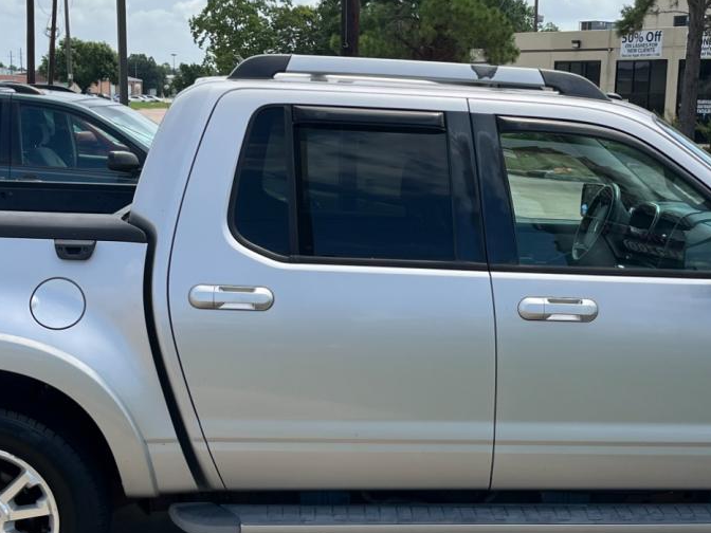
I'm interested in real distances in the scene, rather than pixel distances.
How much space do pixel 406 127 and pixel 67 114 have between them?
22.6 ft

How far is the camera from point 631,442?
13.9ft

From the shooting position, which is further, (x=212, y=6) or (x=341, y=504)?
(x=212, y=6)

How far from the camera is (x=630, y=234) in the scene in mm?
4408

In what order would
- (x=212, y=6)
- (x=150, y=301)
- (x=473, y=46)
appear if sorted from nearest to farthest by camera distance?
(x=150, y=301) < (x=473, y=46) < (x=212, y=6)

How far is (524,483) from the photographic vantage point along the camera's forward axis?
14.0ft

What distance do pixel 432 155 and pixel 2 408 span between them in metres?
1.70

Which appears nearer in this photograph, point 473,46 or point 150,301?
point 150,301

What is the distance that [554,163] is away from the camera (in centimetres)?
451

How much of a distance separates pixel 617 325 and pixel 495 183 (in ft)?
2.13

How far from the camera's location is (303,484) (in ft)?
13.9

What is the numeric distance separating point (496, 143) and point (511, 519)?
132cm

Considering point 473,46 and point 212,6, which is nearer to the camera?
point 473,46

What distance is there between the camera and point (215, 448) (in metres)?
4.19

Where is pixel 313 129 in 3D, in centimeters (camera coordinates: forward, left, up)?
(433, 14, 48)

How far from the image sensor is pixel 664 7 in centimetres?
5432

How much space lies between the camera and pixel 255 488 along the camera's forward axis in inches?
168

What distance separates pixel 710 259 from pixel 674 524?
935 millimetres

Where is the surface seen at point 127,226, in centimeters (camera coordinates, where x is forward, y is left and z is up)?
(415, 76, 13)

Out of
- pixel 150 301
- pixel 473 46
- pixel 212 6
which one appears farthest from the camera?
pixel 212 6

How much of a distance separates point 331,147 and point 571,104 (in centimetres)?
87

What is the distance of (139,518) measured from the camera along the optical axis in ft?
17.9

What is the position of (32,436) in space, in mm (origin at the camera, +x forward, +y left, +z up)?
(4091, 1064, -561)
